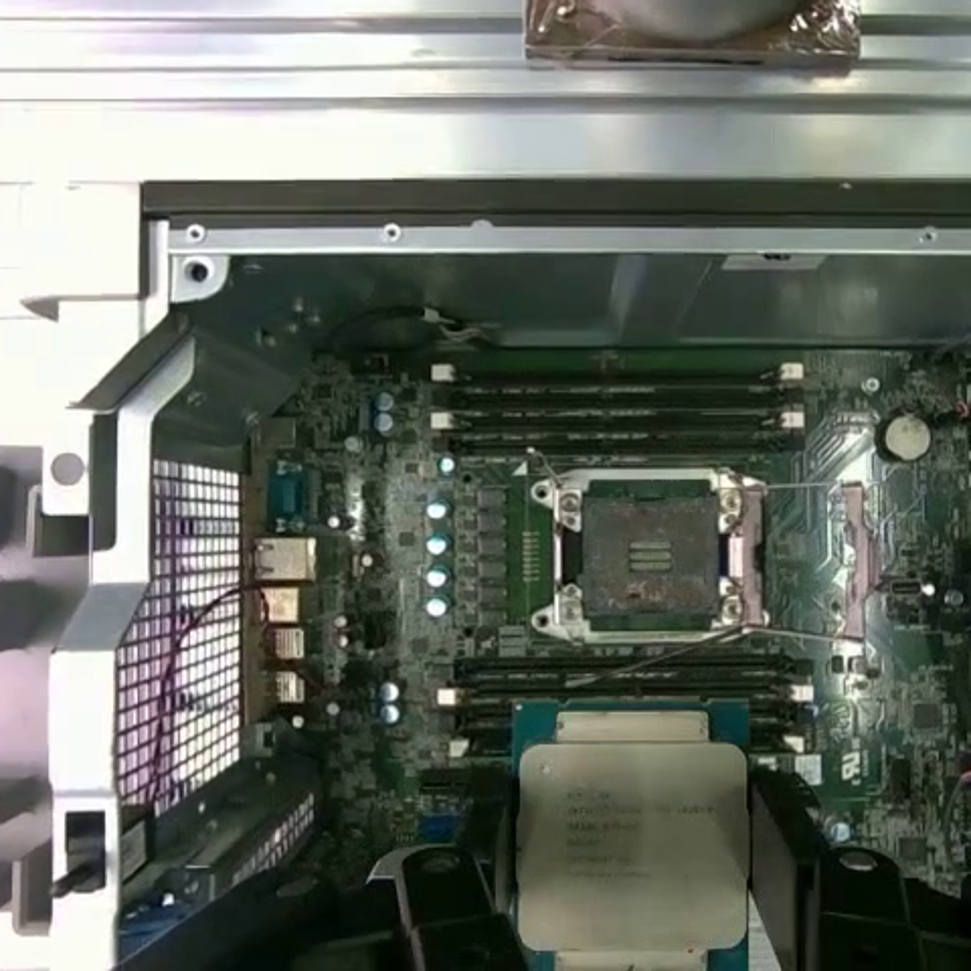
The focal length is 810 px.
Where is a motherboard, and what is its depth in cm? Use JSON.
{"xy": [494, 531], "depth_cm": 34.7}
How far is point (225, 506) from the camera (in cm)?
30.0
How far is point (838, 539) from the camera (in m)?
0.354
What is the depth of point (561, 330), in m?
0.336
